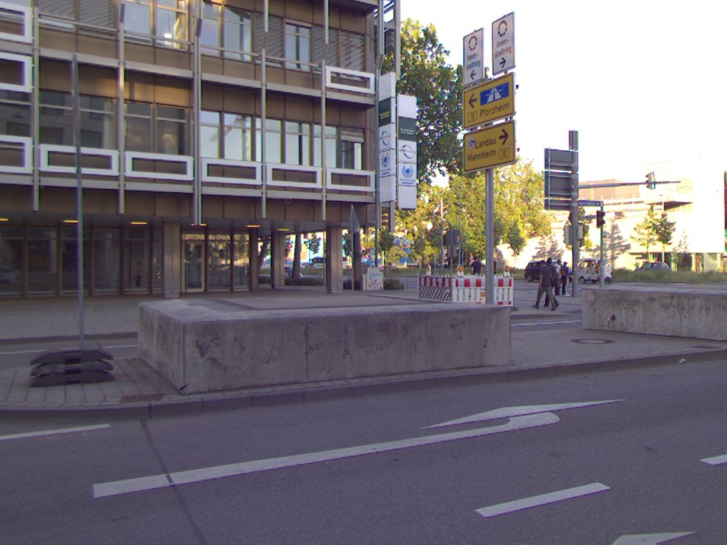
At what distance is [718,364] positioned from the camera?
26.9ft

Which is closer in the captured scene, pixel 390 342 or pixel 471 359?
pixel 390 342

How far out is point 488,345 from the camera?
793 centimetres

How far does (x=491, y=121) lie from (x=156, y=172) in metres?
15.8

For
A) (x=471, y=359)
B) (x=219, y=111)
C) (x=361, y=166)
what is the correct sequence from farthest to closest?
(x=361, y=166) > (x=219, y=111) > (x=471, y=359)

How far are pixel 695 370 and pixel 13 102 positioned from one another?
85.2 ft

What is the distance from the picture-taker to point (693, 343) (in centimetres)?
917

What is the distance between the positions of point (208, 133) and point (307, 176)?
261 inches

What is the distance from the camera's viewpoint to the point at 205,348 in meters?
6.51

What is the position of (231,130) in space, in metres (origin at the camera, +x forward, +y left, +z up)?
(28.18, 5.52, 5.82)

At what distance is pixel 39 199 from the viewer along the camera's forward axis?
22889mm

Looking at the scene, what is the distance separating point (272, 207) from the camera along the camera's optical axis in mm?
26685

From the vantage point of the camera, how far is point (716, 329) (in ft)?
33.5

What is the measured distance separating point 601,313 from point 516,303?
8.88 meters

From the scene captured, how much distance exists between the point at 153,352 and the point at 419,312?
3186 mm

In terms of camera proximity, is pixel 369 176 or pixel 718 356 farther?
pixel 369 176

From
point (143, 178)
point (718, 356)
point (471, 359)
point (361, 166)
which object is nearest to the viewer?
point (471, 359)

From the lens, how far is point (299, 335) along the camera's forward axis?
22.7ft

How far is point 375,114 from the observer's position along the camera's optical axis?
2751cm

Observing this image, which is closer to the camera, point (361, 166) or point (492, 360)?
point (492, 360)

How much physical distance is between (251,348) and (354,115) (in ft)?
75.1

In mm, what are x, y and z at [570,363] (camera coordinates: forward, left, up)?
(8064, -2627, -1112)

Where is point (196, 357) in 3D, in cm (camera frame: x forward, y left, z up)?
(651, 159, -79)
